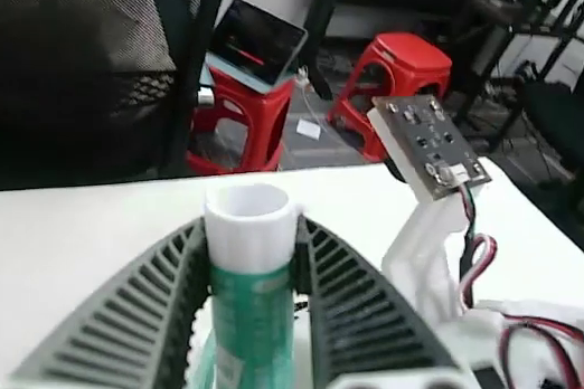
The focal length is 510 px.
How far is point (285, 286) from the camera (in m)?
0.121
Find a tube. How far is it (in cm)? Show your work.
Location: (248, 312)
Endpoints: (213, 291), (292, 291)
Size in pixels = 292 − 213 = 79 px
Actual size ≈ 1.9 cm
Distance from the camera = focal length × actual size / size in pixels = 510 × 1.9 / 79 = 12.3 cm
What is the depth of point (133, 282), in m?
0.103
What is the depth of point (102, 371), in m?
0.083
